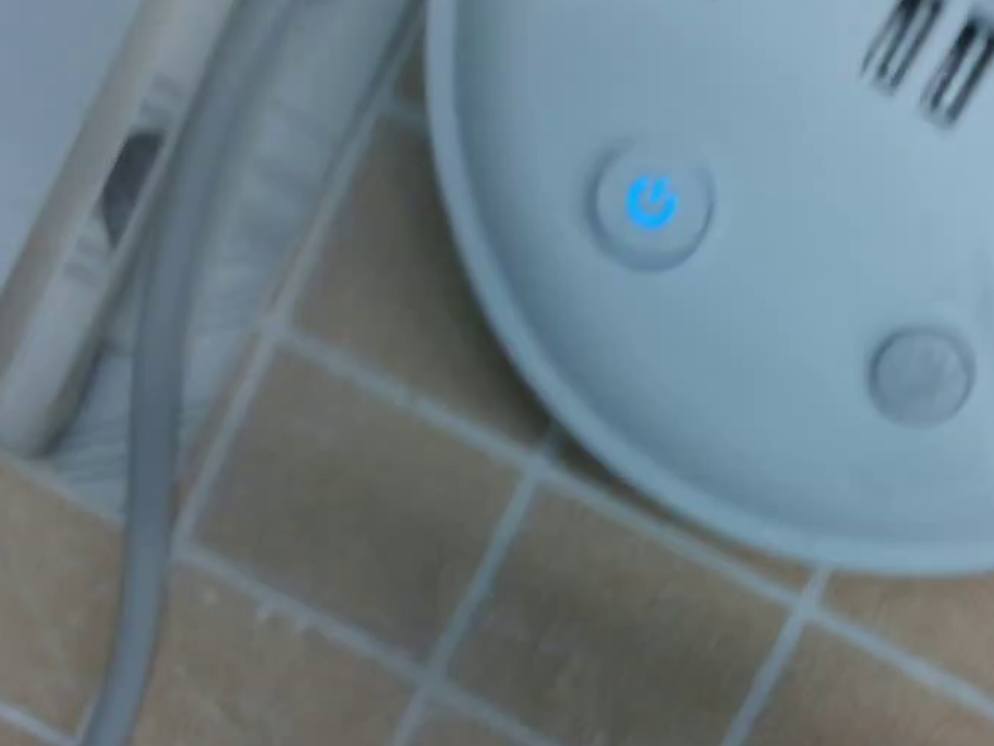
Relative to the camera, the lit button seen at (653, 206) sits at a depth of 0.175m.
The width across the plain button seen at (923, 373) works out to 0.013m.
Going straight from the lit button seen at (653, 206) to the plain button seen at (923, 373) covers 0.042m.
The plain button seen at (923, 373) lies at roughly 0.176m from the camera.
